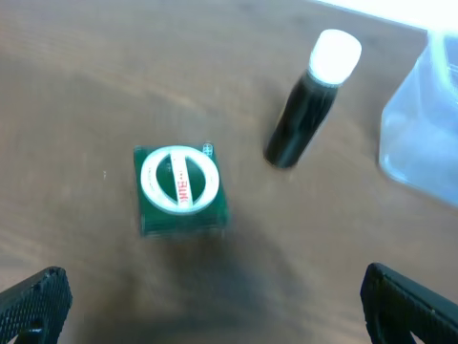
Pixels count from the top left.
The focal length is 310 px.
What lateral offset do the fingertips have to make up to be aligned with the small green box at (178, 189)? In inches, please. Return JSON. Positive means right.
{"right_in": -0.8}
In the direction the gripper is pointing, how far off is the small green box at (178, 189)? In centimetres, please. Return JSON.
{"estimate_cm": 11.8}
